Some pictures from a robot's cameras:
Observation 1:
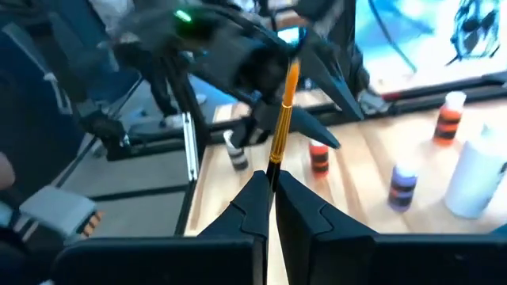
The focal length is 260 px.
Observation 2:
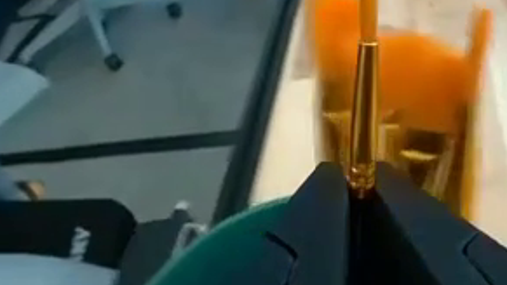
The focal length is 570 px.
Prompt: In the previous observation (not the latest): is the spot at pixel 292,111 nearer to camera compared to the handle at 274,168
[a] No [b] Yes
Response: [a] No

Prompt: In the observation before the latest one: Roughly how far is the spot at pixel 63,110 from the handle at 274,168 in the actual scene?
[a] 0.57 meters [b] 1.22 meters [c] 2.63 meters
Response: [c] 2.63 meters

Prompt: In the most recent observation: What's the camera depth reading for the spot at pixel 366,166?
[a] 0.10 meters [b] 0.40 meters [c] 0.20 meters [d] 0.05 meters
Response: [a] 0.10 meters

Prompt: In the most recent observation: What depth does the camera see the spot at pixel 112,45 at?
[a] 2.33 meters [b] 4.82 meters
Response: [a] 2.33 meters

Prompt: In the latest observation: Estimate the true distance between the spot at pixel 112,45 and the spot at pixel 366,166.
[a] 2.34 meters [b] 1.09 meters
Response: [a] 2.34 meters

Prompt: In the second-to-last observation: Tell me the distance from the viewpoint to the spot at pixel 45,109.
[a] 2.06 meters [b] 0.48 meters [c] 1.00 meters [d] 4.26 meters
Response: [a] 2.06 meters

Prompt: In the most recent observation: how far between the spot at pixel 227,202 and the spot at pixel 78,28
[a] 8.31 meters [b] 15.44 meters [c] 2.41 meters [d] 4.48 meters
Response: [c] 2.41 meters

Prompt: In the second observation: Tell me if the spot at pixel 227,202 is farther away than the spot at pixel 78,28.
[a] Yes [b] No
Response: [b] No

